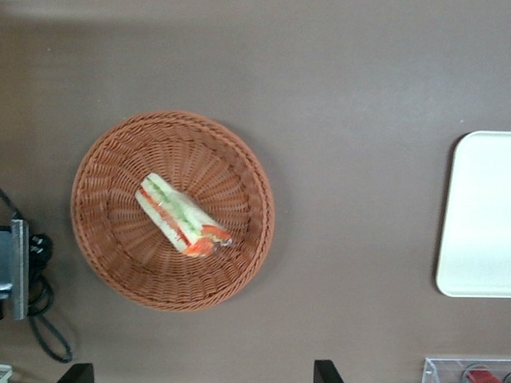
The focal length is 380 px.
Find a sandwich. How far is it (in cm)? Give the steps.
Location: (181, 216)
Opposite edges: (166, 236), (194, 203)
Size in the image = √((194 - 166)² + (236 - 203)²) = 43 px
Actual size ≈ 5.8 cm
Depth = focal length × actual size / size in the image = 380 × 5.8 / 43 = 51.3 cm
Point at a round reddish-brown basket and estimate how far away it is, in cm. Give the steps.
Location: (111, 242)
Opposite edges: (71, 211), (273, 211)
Size in the image = 273 - 71 = 202 px
Actual size ≈ 29.1 cm
Depth = focal length × actual size / size in the image = 380 × 29.1 / 202 = 54.7 cm
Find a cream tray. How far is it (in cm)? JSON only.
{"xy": [507, 213], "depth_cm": 59.1}
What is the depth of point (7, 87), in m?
0.546
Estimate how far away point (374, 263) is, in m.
0.615
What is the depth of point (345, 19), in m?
0.524
